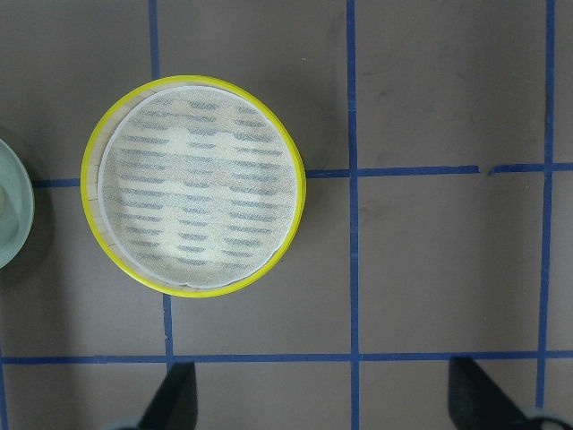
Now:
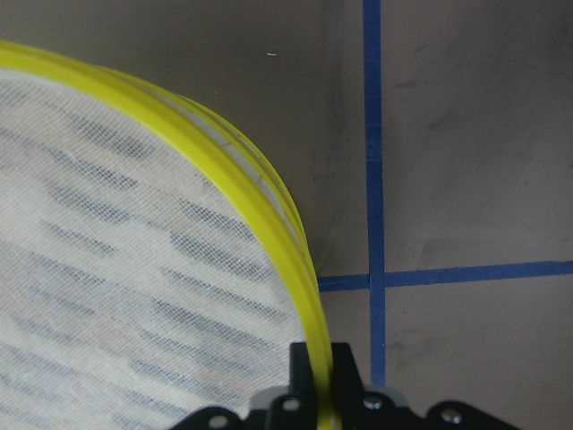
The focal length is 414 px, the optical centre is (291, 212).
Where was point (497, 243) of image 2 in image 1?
[416, 155]
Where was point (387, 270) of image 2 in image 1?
[358, 167]
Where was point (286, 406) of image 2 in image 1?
on the gripper
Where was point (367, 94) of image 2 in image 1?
[348, 78]
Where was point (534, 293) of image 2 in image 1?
[438, 183]
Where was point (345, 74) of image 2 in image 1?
[338, 68]
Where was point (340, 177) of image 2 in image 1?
[335, 118]
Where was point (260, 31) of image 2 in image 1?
[299, 48]
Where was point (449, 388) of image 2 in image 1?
[393, 236]
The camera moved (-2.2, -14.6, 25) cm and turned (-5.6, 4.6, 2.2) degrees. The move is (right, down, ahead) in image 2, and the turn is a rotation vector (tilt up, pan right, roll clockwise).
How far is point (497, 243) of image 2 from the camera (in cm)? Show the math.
Same point in image 1: (416, 155)
Lens distortion: small
Without the rotation = (416, 155) rotated by (5.6, -4.6, -2.2) degrees = (379, 111)
Disparity in y = 111 - 243 = -132 px
Pixels from centre = 111 - 212 = -101 px
Depth = (focal length * move down - pixels from centre * move ahead) / disparity = (414 * (-14.6) - (-101) * 25) / (-132) = (-6044.4 - (-2525)) / (-132) = -3519.4 / (-132) = 26.7 cm
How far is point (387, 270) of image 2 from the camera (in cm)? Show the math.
Same point in image 1: (358, 167)
Lens distortion: small
Without the rotation = (358, 167) rotated by (5.6, -4.6, -2.2) degrees = (322, 124)
Disparity in y = 124 - 270 = -146 px
Pixels from centre = 124 - 212 = -88 px
Depth = (focal length * move down - pixels from centre * move ahead) / disparity = (414 * (-14.6) - (-88) * 25) / (-146) = (-6044.4 - (-2200)) / (-146) = -3844.4 / (-146) = 26.3 cm
